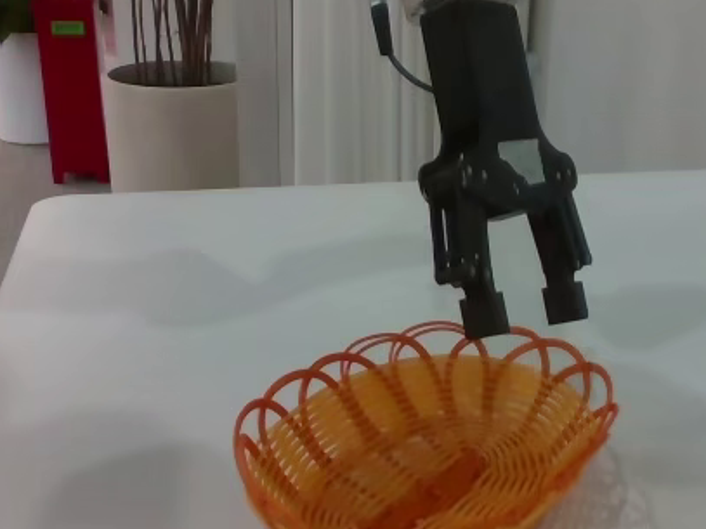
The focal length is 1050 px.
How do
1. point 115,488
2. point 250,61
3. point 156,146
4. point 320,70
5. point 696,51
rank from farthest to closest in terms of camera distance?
point 156,146 → point 250,61 → point 320,70 → point 696,51 → point 115,488

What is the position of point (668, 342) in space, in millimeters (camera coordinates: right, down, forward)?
(175, 43, 578)

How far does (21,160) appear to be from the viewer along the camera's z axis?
10.423 feet

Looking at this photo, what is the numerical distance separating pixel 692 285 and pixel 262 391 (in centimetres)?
29.6

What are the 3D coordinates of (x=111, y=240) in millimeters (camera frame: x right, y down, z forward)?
(-168, -17, 738)

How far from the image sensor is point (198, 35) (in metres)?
2.336

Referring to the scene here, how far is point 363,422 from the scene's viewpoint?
459mm

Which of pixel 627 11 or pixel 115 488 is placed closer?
pixel 115 488

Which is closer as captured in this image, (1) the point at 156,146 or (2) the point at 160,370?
(2) the point at 160,370

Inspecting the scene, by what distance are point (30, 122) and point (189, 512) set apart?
303.9 centimetres

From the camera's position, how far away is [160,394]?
0.522 m

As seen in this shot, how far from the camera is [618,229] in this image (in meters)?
0.756

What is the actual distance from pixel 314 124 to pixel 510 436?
127.9 cm

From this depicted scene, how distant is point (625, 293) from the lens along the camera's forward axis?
64.3cm

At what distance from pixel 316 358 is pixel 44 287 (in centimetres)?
20.0

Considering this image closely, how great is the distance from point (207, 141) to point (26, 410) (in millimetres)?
1772

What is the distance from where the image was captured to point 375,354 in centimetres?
56.1

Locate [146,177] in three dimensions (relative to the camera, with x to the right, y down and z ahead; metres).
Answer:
(-0.448, -0.188, 2.301)

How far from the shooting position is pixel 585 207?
0.810 metres

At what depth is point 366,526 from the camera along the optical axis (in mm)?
415

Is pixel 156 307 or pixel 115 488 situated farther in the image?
pixel 156 307

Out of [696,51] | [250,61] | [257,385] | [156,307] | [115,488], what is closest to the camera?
[115,488]

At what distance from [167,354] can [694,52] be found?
734mm
